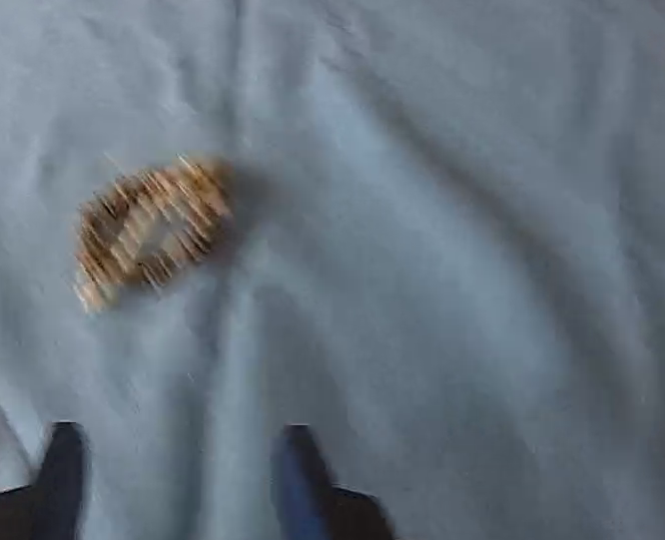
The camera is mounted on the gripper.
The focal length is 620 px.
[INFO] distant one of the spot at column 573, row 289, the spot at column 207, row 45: The spot at column 207, row 45
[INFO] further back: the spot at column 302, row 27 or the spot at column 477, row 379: The spot at column 302, row 27
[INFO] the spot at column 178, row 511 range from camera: 160 mm
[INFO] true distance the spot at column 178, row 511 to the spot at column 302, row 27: 234 mm
